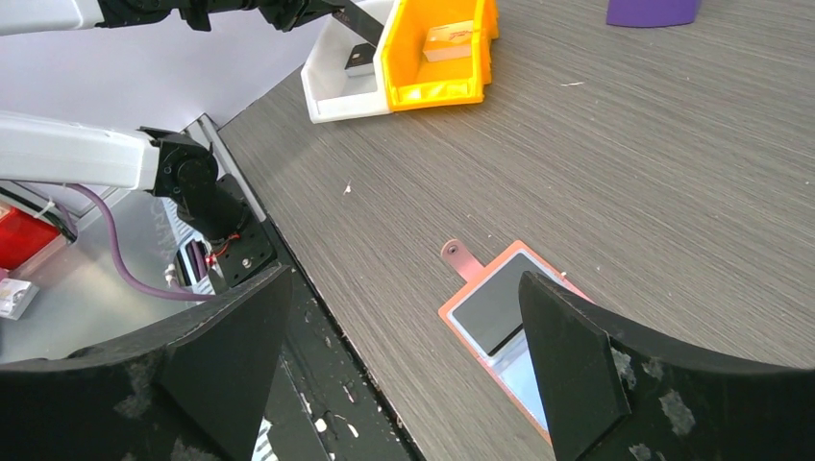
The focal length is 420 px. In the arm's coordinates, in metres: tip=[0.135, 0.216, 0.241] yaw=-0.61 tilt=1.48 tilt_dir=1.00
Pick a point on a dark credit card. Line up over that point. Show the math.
Dark credit card: pixel (492, 305)
Going straight down, the gripper lands at: (511, 406)
Gap right in the picture ≈ -0.004 m
Gap up in the picture ≈ 0.083 m
Picture right, in the arm's axes = (cos(yaw), sin(yaw)) = (cos(-0.61), sin(-0.61)) = (0.820, -0.573)
Picture up, in the arm's axes = (-sin(yaw), cos(yaw)) = (0.573, 0.820)
Move = gap right × picture right + gap up × picture up = -0.004 × (0.820, -0.573) + 0.083 × (0.573, 0.820) = (0.044, 0.070) m
New position = tip + move = (0.135, 0.216) + (0.044, 0.070) = (0.179, 0.286) m
Length of the move = √(0.044² + 0.070²) = 0.083 m
Already lined up (within 0.02 m)? 0.083 ≥ 0.02, so no
